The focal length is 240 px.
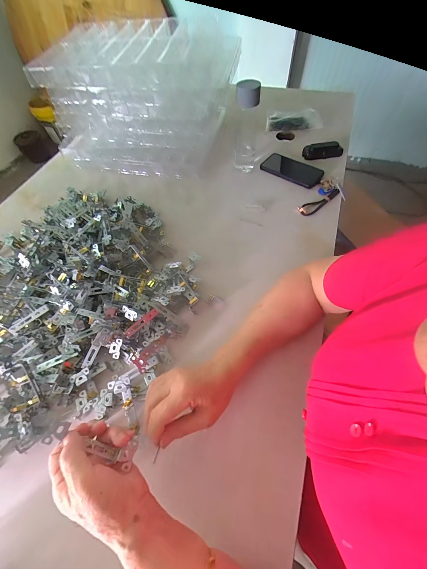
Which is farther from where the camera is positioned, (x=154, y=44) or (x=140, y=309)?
(x=154, y=44)

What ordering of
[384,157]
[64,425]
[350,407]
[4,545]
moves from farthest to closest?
[384,157] → [4,545] → [64,425] → [350,407]

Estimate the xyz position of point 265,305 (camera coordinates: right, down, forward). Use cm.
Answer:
(8.7, 3.5, 39.3)

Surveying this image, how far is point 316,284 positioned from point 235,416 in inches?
10.78

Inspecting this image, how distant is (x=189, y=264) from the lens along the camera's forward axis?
1.760 feet

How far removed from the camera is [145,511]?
0.252 m

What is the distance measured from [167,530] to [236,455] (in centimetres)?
16.4

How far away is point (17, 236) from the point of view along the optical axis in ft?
1.972

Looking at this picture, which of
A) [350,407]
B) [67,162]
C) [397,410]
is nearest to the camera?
[397,410]

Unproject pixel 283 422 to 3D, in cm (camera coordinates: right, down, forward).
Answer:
(12.2, 24.1, 41.4)

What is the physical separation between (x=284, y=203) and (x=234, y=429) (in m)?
0.529

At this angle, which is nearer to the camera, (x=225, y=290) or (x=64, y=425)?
(x=64, y=425)

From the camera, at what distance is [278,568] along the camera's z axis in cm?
28.9

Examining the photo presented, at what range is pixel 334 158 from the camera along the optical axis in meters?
0.717

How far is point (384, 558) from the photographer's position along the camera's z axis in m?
0.178

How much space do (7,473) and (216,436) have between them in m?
0.324

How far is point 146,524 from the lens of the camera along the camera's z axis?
9.55 inches

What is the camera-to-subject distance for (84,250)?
1.602 ft

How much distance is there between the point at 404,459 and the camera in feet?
0.608

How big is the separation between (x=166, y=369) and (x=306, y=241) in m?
0.429

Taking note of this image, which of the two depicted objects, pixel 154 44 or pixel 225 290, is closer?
pixel 225 290

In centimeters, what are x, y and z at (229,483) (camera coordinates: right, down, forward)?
(2.4, 31.1, 36.8)

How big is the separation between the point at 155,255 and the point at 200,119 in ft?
1.198
